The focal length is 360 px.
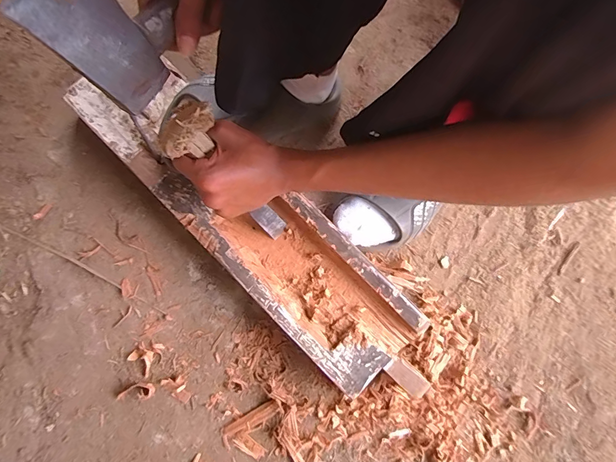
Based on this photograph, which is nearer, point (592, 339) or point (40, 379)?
point (40, 379)

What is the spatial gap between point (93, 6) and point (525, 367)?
2.073ft

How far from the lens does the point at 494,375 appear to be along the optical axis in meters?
0.519

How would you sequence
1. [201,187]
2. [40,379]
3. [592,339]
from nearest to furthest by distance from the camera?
[201,187], [40,379], [592,339]

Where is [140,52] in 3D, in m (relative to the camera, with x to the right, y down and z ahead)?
(-0.138, -0.147, 0.285)

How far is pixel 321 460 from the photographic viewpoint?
18.66 inches

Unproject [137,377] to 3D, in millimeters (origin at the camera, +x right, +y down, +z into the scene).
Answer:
(-219, 187, 465)

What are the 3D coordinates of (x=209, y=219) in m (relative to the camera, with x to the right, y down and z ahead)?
(-0.125, -0.016, 0.453)

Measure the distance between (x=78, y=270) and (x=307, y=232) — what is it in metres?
0.313

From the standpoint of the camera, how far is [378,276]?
46.1 centimetres

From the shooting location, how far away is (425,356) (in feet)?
1.618

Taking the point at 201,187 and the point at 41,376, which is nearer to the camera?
the point at 201,187

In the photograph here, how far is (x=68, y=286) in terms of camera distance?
472 millimetres

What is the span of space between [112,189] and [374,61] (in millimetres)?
443

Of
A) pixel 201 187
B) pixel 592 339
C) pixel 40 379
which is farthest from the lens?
pixel 592 339

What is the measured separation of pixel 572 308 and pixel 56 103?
2.608 ft

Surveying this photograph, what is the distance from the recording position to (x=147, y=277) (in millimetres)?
483

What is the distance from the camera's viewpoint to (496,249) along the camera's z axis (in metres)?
0.545

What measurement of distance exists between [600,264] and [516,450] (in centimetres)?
27.8

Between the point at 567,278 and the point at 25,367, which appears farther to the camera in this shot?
the point at 567,278

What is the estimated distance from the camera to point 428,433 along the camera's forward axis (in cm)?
49.1

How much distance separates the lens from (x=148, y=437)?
45.8 centimetres

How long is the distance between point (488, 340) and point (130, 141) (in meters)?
0.548
